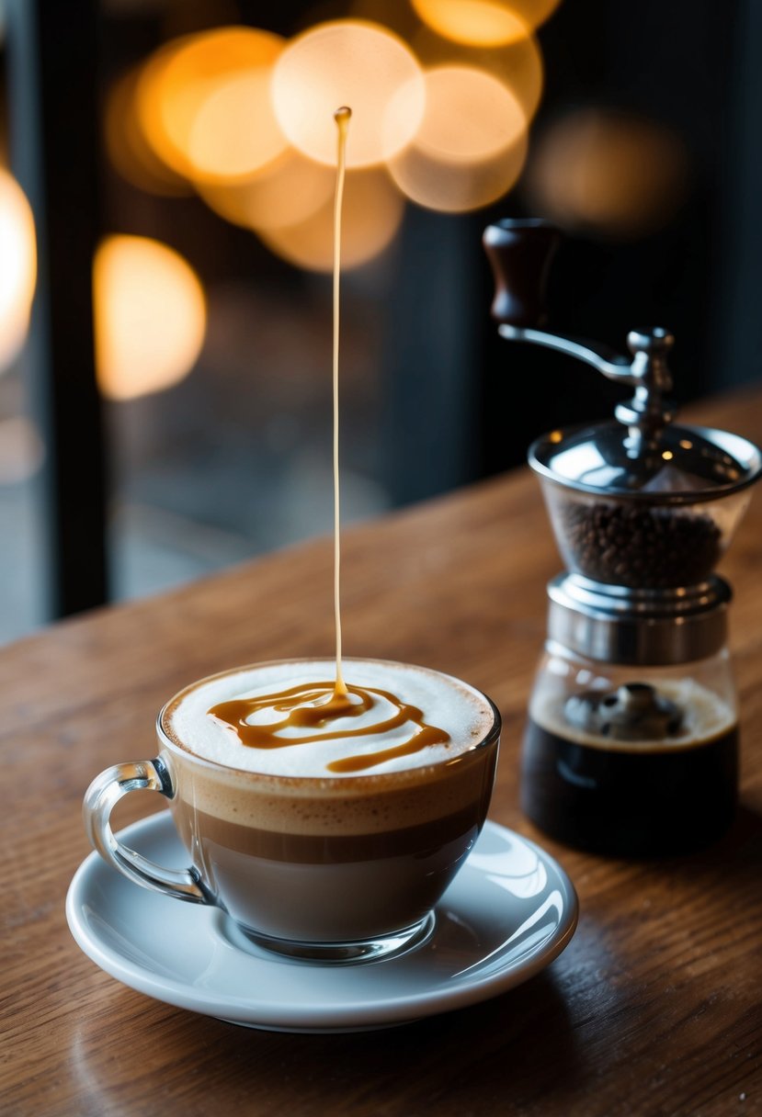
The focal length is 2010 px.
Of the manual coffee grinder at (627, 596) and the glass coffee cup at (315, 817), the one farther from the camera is the manual coffee grinder.
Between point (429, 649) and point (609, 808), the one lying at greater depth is point (429, 649).
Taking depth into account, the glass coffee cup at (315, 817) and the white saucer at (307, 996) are 51 mm apart.
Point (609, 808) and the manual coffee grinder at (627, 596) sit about 71 mm from each other.
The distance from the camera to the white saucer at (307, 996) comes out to 558 mm.
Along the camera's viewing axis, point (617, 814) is 669 mm out.
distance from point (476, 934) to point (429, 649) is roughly 272 mm
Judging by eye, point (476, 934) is 593 mm from the camera.
